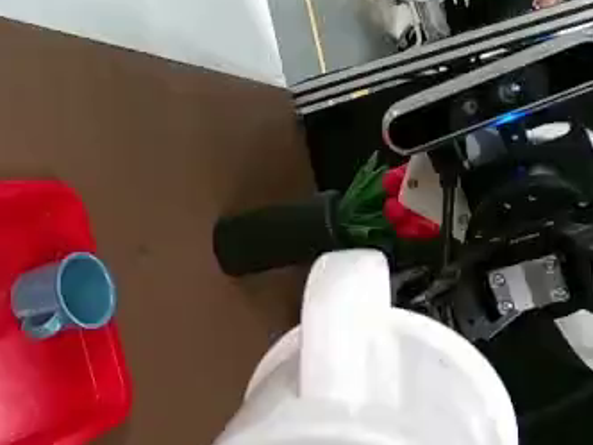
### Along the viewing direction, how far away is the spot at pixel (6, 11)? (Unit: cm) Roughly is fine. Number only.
80

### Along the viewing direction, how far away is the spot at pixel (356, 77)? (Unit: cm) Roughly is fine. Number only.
138

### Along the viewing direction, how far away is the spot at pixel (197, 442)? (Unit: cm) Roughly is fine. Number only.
90

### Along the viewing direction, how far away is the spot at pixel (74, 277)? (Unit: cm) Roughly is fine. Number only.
71

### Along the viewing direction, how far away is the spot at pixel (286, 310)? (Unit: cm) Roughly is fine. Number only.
119

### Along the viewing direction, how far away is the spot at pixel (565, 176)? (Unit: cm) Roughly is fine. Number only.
32

